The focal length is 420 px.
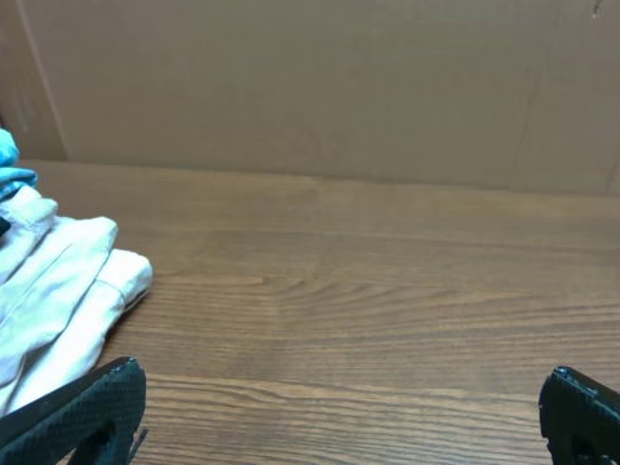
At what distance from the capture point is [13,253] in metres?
0.313

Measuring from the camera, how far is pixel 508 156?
0.575 m

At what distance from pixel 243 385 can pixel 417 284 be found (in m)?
0.189

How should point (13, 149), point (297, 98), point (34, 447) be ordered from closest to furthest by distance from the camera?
point (34, 447) < point (13, 149) < point (297, 98)

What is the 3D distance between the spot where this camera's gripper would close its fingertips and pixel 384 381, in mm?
222

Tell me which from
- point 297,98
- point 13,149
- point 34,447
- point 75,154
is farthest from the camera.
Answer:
point 75,154

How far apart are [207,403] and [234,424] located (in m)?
0.026

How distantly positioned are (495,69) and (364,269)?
321 mm

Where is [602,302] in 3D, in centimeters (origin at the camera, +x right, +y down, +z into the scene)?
(27.7, 6.7, 37.2)

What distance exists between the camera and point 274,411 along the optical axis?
0.916 ft

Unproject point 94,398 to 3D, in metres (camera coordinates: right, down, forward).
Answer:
(-0.040, 0.031, 0.081)

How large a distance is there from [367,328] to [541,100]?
407 mm

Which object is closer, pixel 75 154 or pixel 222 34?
pixel 222 34

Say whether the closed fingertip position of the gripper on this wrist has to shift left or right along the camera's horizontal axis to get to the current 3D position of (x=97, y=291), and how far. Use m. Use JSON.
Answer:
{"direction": "left", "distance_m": 0.167}

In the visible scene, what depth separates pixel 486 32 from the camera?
1.629ft

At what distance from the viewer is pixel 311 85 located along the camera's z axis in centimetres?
56.0

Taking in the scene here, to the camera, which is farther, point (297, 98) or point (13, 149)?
point (297, 98)

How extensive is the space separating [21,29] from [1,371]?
499 millimetres

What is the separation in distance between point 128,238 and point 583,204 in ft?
1.912

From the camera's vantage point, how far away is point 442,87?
538mm

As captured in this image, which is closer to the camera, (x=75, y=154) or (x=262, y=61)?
(x=262, y=61)

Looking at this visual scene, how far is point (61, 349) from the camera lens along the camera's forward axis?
30.1 cm

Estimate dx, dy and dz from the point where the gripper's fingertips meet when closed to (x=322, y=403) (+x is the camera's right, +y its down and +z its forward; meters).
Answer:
(0.002, 0.082, 0.190)

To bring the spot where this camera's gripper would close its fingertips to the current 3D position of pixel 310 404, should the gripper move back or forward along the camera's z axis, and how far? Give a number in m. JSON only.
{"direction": "forward", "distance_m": 0.189}

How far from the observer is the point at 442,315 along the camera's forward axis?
36.0 cm

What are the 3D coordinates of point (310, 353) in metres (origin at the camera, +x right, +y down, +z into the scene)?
(0.001, 0.093, 0.324)

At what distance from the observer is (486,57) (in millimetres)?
511
